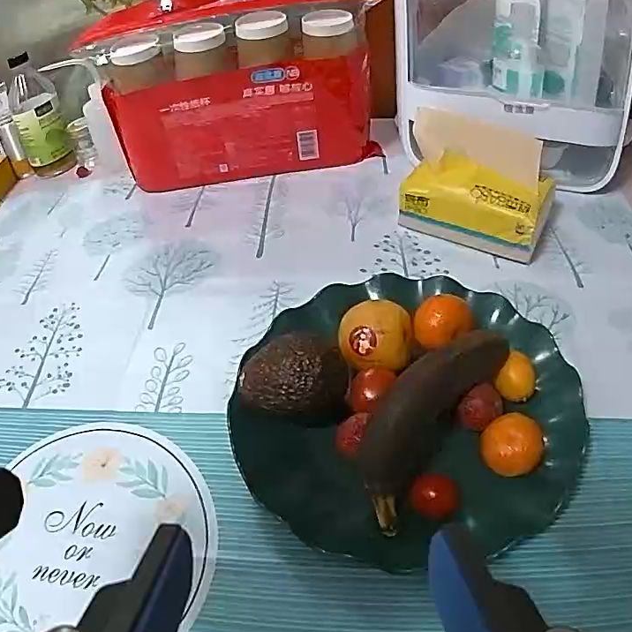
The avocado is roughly 7 centimetres across.
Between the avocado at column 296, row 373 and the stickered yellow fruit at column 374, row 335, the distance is 6 centimetres.
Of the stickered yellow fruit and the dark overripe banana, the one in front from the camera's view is the dark overripe banana.
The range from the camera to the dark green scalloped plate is 32 centimetres.
